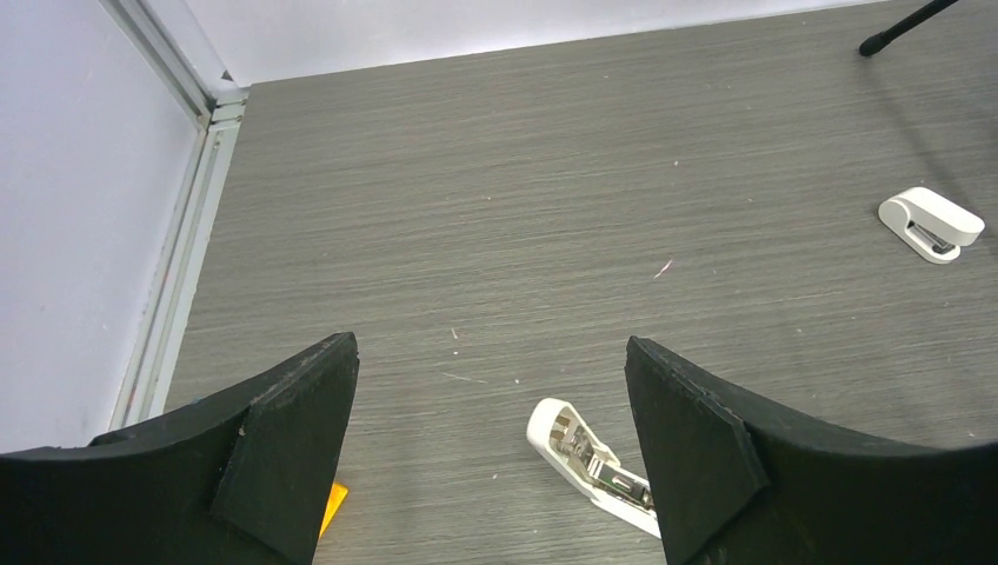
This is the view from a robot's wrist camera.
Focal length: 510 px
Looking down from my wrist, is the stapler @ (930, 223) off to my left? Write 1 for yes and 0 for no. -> 0
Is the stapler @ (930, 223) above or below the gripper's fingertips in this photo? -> Above.
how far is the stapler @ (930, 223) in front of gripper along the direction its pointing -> 8.3in.
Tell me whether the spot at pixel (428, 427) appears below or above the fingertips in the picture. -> Below.
